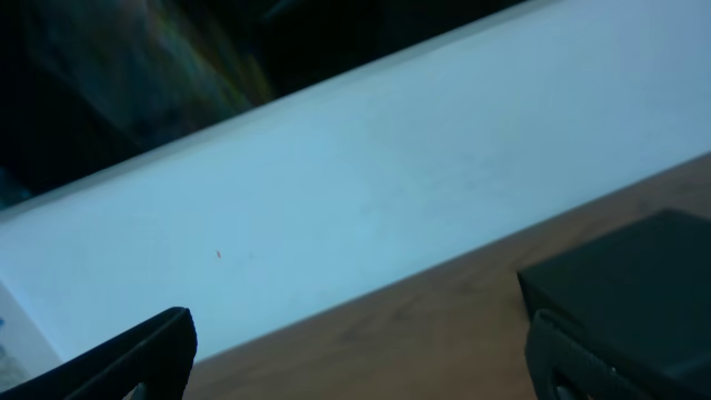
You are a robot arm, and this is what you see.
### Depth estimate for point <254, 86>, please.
0.594 m, roughly.

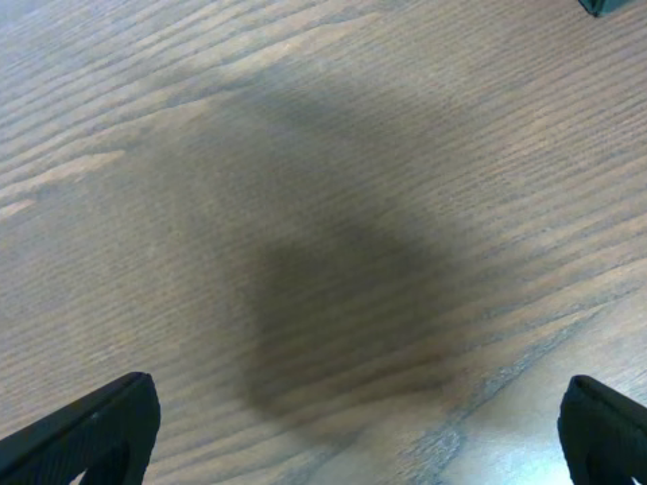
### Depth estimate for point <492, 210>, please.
0.189 m, roughly.

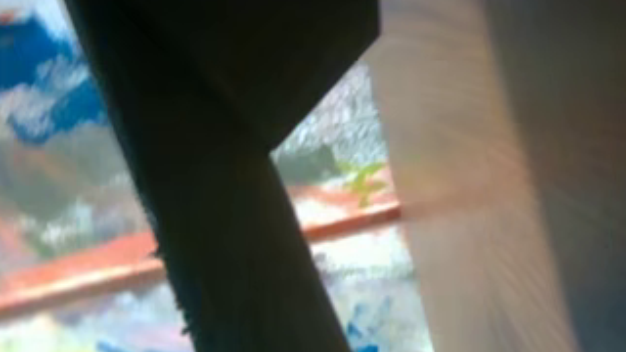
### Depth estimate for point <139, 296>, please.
0.998 m, roughly.

